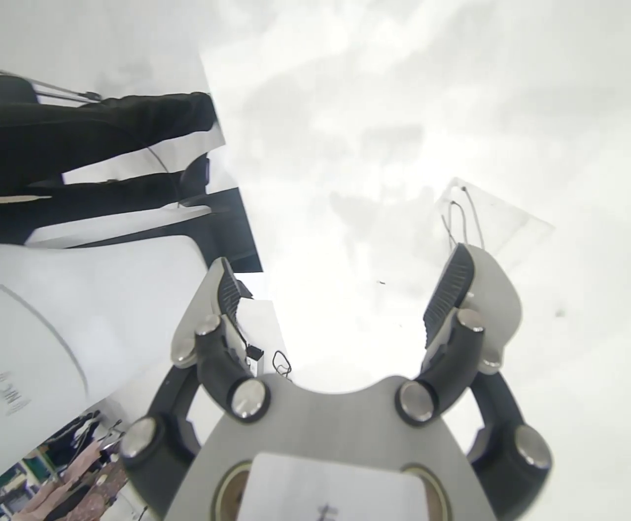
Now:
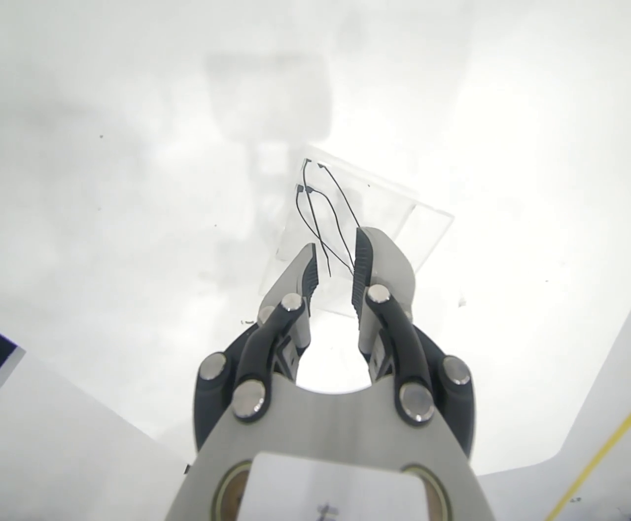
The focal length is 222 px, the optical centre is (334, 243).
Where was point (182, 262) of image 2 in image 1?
[361, 233]
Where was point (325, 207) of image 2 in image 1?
[459, 215]
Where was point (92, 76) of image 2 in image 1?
[363, 140]
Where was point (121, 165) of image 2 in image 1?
[357, 178]
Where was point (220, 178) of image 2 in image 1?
[401, 190]
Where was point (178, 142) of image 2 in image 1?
[388, 170]
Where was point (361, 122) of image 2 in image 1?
[497, 167]
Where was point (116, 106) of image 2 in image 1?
[368, 153]
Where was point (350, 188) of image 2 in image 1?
[479, 205]
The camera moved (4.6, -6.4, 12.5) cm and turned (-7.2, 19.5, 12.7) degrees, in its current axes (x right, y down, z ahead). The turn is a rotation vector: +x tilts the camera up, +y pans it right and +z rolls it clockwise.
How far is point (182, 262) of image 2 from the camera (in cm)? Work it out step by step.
Match in image 1: (361, 233)
Lens distortion: small
Corrected for the turn = (361, 233) rotated by (7.2, -19.5, -12.7) degrees = (279, 207)
Parallax in x = 279 − 182 = 97 px
Pixels from centre = 279 − 334 = -55 px
Depth = (focal length × move right − pixels from centre × move ahead) / parallax = (222 × 4.6 − (-55) × 12.5) / 97 = (1021.2 − (-687.5)) / 97 = 1708.7 / 97 = 17.6 cm
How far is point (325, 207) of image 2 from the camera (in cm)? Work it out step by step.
Match in image 1: (459, 215)
Lens distortion: small
Corrected for the turn = (459, 215) rotated by (7.2, -19.5, -12.7) degrees = (364, 174)
Parallax in x = 364 − 325 = 39 px
Pixels from centre = 364 − 334 = 30 px
Depth = (focal length × move right − pixels from centre × move ahead) / parallax = (222 × 4.6 − 30 × 12.5) / 39 = (1021.2 − 375) / 39 = 646.2 / 39 = 16.6 cm
